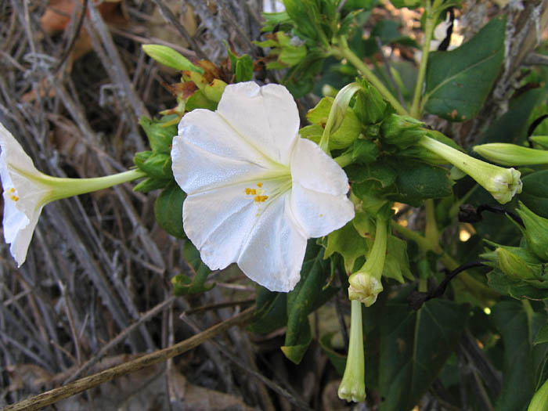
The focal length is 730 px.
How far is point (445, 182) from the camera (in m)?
0.105
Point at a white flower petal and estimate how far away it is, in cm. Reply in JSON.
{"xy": [214, 153], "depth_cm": 10.8}
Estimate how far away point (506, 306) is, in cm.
13.3
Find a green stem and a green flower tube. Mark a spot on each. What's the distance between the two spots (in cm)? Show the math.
Green stem: pixel (449, 264), depth ≈ 13.6 cm
Green flower tube: pixel (479, 171), depth ≈ 9.9 cm
Gap in the image plane ≈ 1.7 cm
Depth gap = 13.6 - 9.9 = 3.7 cm
Straight-line distance = √(gap in the image plane² + depth gap²) = √(1.7² + 3.7²) = 4.1 cm
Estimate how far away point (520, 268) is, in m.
0.101
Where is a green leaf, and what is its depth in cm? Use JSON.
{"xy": [306, 301], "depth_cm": 12.0}
